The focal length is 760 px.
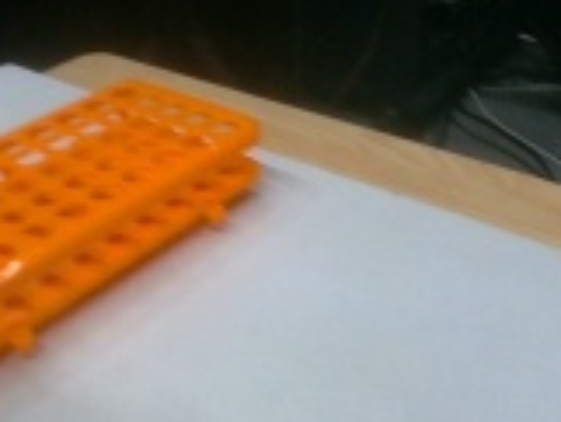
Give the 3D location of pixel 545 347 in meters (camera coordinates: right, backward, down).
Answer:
(0.122, -0.352, 0.063)

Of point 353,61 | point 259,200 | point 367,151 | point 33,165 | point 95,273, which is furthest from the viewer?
point 353,61

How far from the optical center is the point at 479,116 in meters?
1.945

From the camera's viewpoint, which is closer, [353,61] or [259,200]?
[259,200]

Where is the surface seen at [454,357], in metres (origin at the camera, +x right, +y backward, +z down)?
(0.080, -0.349, 0.068)

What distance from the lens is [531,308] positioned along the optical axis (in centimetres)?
37.5

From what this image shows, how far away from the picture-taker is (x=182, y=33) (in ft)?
5.699

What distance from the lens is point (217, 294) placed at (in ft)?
1.295

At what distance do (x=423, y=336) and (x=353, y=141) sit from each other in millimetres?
238

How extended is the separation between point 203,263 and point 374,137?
0.209 m

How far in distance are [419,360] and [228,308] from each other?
10.0 centimetres

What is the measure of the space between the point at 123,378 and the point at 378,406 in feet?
0.384

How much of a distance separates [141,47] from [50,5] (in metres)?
0.288

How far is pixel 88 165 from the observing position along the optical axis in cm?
41.8

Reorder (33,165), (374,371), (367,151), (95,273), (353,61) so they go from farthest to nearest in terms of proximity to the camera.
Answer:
(353,61), (367,151), (33,165), (95,273), (374,371)

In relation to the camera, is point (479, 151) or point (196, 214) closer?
point (196, 214)

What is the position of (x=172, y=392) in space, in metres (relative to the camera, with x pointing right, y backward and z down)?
(-0.049, -0.337, 0.082)

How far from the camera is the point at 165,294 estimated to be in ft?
1.301

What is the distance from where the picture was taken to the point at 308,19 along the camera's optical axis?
5.400ft

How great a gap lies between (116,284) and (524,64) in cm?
195.8

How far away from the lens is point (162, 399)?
13.11 inches

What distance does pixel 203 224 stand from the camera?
449 mm

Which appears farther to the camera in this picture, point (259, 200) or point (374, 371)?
point (259, 200)
